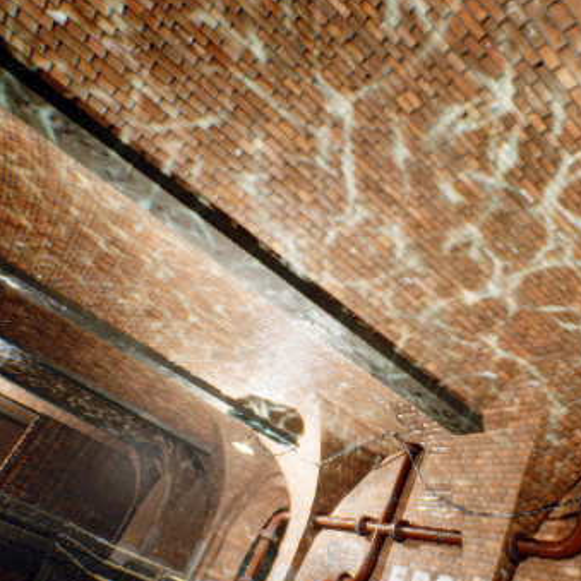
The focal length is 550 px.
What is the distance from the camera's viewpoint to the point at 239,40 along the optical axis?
4.30 metres

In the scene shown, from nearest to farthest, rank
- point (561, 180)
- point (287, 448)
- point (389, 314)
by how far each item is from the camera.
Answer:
1. point (561, 180)
2. point (389, 314)
3. point (287, 448)

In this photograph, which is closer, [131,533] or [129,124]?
[129,124]

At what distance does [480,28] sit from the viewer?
10.8ft

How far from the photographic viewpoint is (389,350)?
19.9 feet

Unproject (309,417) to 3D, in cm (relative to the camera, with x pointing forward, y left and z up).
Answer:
(989, -38, -234)

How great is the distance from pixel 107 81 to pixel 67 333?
28.8 ft

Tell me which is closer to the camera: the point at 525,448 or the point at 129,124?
the point at 129,124

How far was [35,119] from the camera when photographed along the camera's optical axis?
5.51 m

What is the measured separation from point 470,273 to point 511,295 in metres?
0.45

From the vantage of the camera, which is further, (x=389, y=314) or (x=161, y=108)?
(x=389, y=314)

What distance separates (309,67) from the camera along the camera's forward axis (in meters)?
4.18

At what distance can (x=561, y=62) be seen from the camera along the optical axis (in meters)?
3.15

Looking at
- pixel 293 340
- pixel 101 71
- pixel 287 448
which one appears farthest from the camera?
pixel 287 448

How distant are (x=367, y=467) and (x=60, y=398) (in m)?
11.8

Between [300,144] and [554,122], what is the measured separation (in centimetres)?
201

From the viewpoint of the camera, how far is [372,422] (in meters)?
9.15

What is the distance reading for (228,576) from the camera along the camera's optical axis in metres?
13.5

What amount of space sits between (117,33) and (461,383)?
4.59 meters

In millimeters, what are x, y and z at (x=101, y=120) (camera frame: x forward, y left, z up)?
(5322, 1543, 1393)

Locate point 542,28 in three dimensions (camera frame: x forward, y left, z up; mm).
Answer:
(3071, -1402, 1424)

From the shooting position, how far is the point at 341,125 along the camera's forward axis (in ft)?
14.5

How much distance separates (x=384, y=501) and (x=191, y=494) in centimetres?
1087
